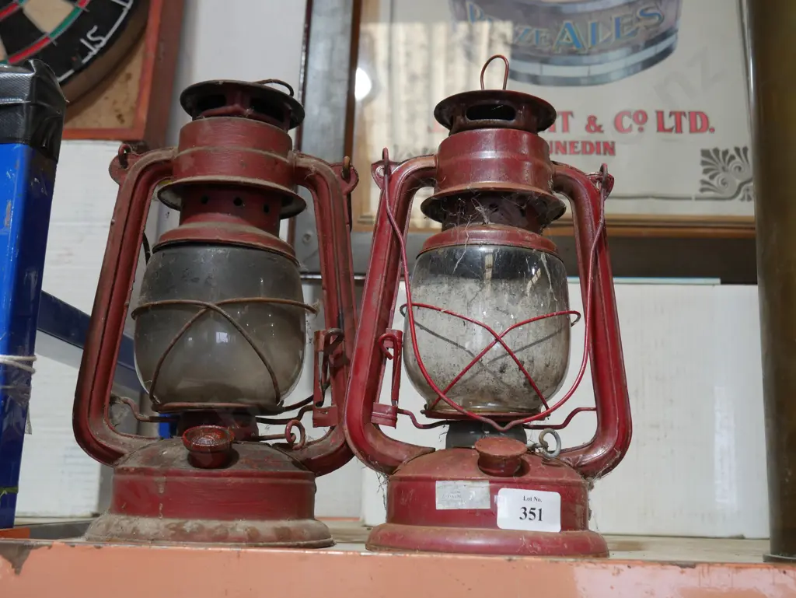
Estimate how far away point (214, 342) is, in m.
0.493
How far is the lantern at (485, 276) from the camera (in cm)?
55.7
